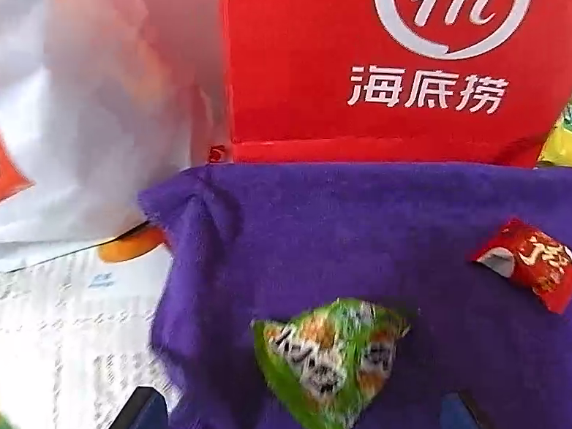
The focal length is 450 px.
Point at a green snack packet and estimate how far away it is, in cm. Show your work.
Position in the image: (334, 364)
Edge pixels: (270, 390), (394, 357)
Size in the image = sqrt((394 - 270)^2 + (390 - 357)^2) = 128 px
Physical size: about 5.9 cm
Depth = focal length * physical size / size in the image = 450 * 5.9 / 128 = 20.7 cm
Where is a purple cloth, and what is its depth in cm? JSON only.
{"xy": [459, 237], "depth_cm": 28.1}
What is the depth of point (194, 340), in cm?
19.9
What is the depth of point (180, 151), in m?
0.256
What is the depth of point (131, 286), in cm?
25.1
